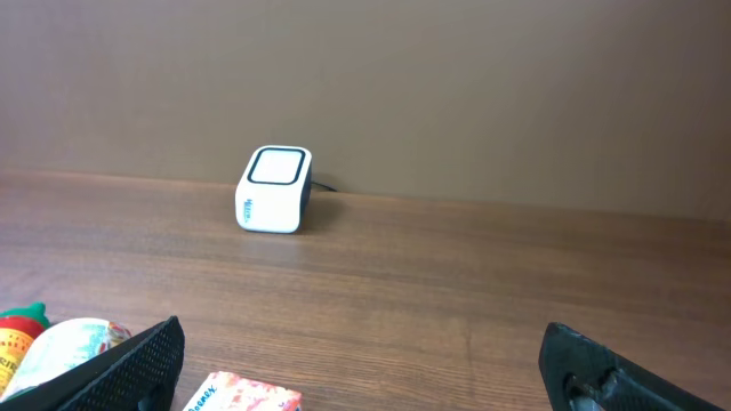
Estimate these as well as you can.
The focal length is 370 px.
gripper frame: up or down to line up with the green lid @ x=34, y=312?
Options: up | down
down
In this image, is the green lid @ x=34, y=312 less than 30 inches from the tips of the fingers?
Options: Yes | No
Yes
